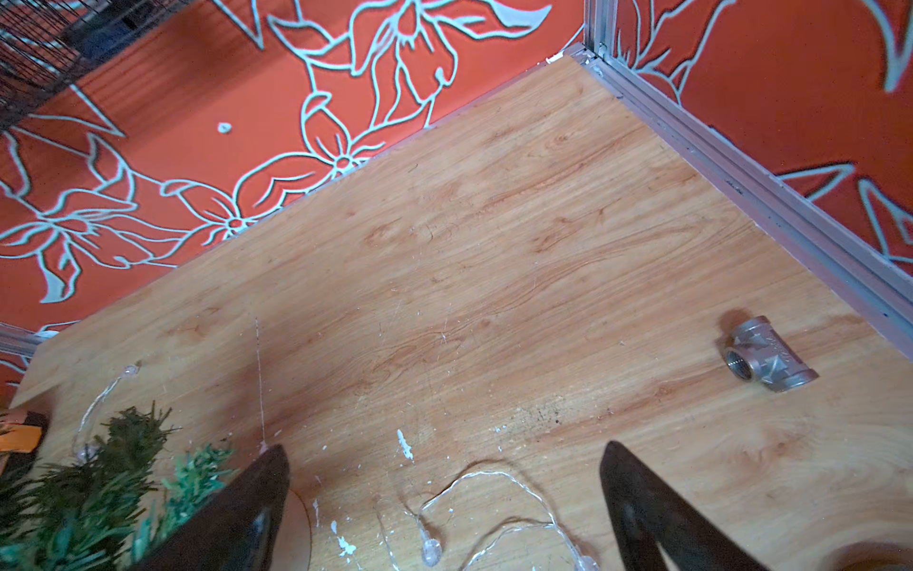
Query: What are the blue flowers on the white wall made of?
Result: The wall isn't white with blue flowers; it is orange-red with pale floral outlines.
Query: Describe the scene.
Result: A wood-grain surface is bordered by metal framing and orange-red panels with pale floral line patterns. A grey metal pipe fitting lies on the right, and green artificial-looking foliage is at the lower left. Thin wires with small clear blobs and white marks are on the surface, and two dark gripper fingers show at the bottom.
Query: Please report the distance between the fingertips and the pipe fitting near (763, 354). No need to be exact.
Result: 0.26 metres
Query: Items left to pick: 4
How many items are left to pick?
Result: There are 4 items left to pick.
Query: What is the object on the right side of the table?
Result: A metal tee pipe fitting
